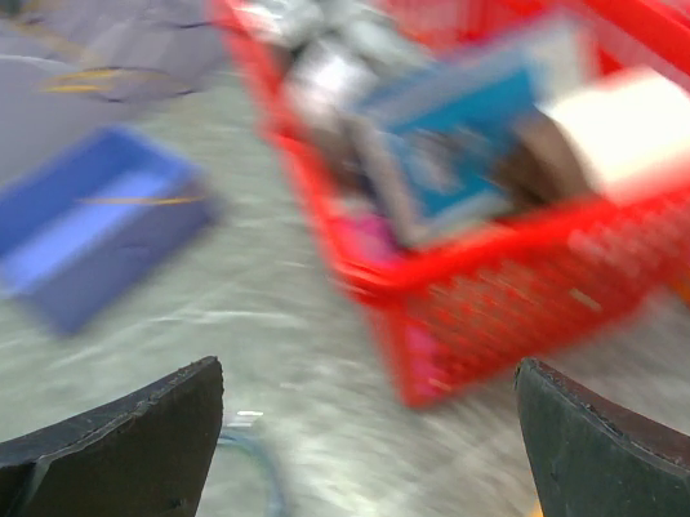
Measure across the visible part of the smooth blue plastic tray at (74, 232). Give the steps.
Physical span ≈ 24.7 cm
Edges: (3, 288), (170, 152)
Span in the image = √((170 - 3)² + (288 - 152)²) = 215 px
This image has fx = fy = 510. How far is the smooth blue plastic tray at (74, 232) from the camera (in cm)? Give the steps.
Depth = focal length · physical span / span in the image = 510 · 24.7 / 215 = 58.6 cm
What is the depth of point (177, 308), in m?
0.55
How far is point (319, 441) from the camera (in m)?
0.45
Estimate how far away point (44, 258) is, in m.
0.60
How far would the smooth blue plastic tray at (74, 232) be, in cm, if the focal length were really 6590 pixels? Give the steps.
Depth = focal length · physical span / span in the image = 6590 · 24.7 / 215 = 757.1 cm
